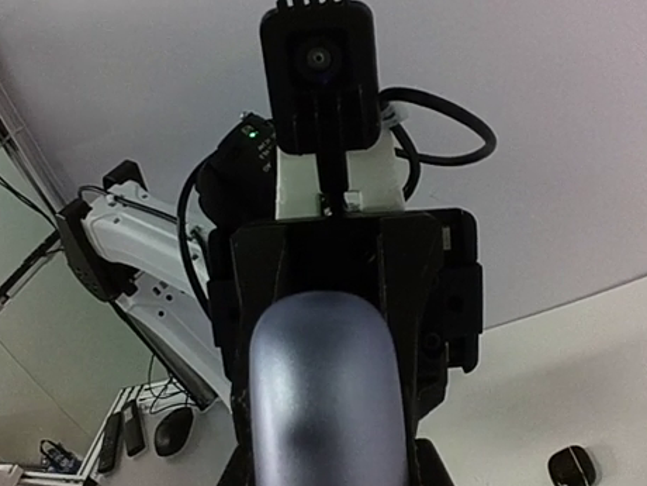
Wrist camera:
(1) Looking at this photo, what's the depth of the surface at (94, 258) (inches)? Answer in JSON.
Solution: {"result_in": 16.4}
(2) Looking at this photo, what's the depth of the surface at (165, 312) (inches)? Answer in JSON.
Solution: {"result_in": 18.2}
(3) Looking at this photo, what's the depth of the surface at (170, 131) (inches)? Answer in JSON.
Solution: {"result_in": 22.8}
